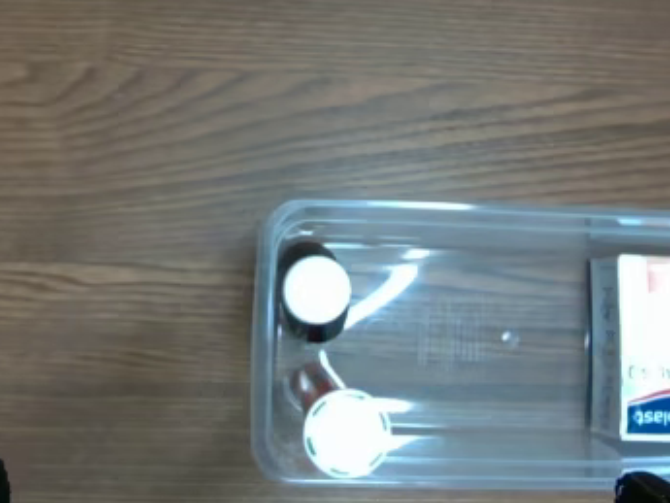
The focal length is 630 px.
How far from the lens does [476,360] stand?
0.396 meters

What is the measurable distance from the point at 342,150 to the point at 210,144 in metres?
0.082

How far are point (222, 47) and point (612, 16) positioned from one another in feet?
0.853

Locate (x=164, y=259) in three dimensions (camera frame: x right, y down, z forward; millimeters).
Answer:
(-103, 5, 377)

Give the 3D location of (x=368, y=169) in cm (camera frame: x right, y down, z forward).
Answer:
(2.0, -5.1, 39.9)

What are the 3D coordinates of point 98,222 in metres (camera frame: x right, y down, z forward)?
(-0.143, -0.017, 0.374)

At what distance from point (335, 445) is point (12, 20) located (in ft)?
1.061

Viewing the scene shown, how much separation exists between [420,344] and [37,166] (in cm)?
25.6

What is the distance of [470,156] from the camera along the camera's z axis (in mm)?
409

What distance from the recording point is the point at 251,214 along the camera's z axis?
1.268 feet

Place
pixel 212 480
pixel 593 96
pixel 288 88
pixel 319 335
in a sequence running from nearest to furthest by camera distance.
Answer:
pixel 319 335 < pixel 212 480 < pixel 288 88 < pixel 593 96

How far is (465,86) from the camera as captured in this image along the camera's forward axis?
0.413m

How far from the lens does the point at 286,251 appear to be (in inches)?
11.61

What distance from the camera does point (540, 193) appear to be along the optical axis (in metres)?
0.413

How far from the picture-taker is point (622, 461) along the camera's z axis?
37.0 cm

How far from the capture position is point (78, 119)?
378 millimetres

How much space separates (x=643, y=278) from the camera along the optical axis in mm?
367

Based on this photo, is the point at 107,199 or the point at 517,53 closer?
the point at 107,199

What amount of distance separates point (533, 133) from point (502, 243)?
85 mm

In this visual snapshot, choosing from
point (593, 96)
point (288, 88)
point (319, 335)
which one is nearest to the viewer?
point (319, 335)

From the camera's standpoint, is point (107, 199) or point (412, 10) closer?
point (107, 199)

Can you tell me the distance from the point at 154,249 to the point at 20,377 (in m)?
0.108
